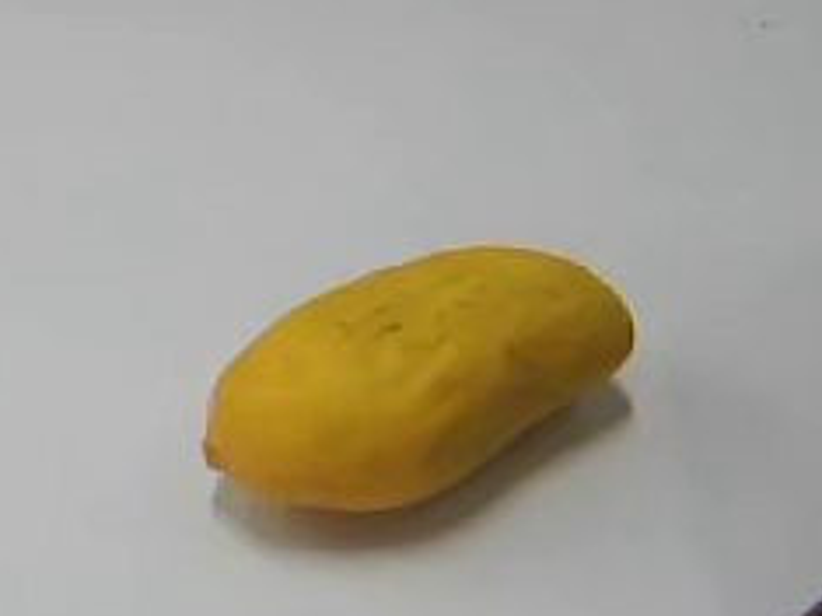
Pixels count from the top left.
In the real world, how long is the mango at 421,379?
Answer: about 11.9 cm
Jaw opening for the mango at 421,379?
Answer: about 6.2 cm
